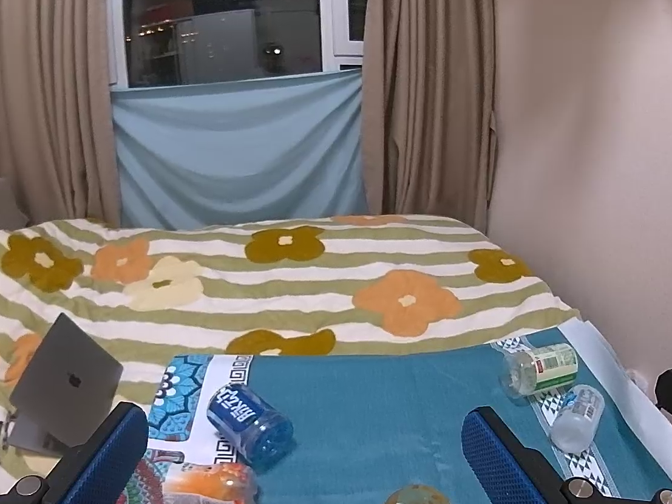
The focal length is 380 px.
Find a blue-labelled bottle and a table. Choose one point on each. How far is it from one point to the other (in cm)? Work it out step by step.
Blue-labelled bottle: pixel (250, 417), depth ≈ 37.1 cm
Table: pixel (347, 414), depth ≈ 44.2 cm
Difference across the image ≈ 10.9 cm
Depth difference = 44.2 - 37.1 = 7.1 cm
Distance = sqrt(difference across the image^2 + depth difference^2) = sqrt(10.9^2 + 7.1^2) = 13.0 cm
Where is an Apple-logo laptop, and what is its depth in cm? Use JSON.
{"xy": [65, 387], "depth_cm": 60.6}
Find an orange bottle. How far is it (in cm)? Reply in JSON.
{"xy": [210, 490], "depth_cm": 30.4}
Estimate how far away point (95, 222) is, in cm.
134.2
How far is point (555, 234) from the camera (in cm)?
103.8
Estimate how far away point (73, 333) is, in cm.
69.6
